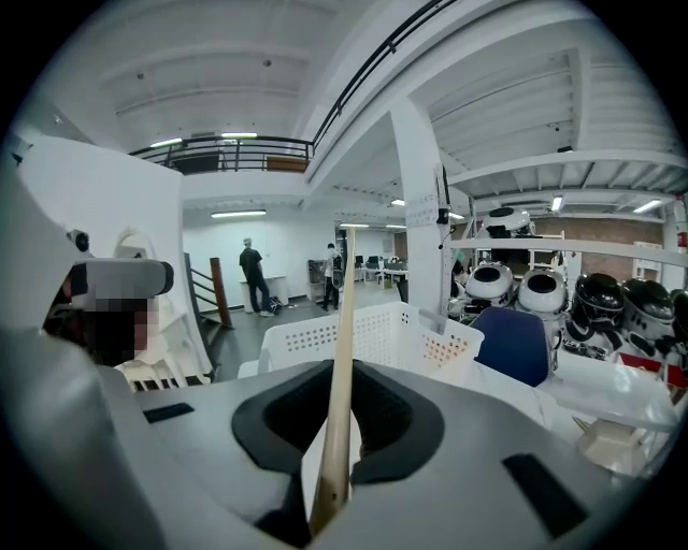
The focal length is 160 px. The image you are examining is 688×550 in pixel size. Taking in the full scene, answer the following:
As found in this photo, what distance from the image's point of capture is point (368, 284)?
6.443 meters

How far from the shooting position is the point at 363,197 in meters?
3.493

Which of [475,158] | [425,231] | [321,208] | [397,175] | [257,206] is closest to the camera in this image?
[425,231]

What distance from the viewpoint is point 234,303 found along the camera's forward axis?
3.513 meters

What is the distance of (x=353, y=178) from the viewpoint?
2.802 metres

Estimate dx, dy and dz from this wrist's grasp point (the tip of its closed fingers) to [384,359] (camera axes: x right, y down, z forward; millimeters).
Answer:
(121, 177, 327)

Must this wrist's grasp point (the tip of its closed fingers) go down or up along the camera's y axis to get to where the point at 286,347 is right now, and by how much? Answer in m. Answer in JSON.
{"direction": "down", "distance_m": 0.096}

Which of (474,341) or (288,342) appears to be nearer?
(474,341)

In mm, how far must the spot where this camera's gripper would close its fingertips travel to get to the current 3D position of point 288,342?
266

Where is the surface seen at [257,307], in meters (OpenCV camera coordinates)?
(-1.919, 0.622, 3.283)

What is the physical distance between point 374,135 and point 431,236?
1.296 meters

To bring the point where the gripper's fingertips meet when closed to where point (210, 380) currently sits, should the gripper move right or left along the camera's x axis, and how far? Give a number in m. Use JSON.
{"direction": "left", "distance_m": 1.263}

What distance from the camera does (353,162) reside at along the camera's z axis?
190.8 cm

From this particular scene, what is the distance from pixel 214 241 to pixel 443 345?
442.4 centimetres

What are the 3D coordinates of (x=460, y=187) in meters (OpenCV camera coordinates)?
(0.824, -0.657, 0.918)

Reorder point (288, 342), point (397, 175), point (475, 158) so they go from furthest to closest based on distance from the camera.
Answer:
1. point (397, 175)
2. point (475, 158)
3. point (288, 342)

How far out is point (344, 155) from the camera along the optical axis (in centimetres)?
169.0

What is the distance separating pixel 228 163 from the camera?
2285 millimetres

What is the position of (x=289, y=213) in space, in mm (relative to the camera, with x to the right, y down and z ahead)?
(-1419, -1710, 3881)

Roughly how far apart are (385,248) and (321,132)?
422.3 centimetres

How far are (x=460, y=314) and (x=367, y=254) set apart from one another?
5.015 meters

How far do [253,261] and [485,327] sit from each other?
3.527 meters

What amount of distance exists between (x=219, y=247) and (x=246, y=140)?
240.0 cm

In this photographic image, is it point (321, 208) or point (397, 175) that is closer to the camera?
point (397, 175)

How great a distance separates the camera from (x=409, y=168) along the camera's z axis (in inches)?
39.64

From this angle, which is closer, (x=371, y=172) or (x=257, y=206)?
(x=371, y=172)

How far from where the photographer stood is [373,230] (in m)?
5.756
